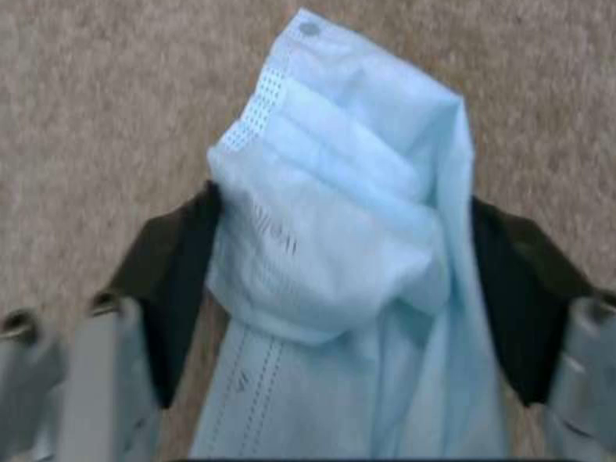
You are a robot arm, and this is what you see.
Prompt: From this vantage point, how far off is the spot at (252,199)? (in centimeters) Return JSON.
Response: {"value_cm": 11.5}

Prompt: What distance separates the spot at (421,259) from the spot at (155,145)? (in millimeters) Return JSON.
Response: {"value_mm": 88}

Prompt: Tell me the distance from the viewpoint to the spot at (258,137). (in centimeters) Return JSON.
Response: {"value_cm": 12.1}

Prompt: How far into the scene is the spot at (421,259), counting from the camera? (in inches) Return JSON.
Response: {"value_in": 4.2}

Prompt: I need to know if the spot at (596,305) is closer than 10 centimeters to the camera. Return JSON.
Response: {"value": true}

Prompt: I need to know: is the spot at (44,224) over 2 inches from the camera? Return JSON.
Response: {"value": true}

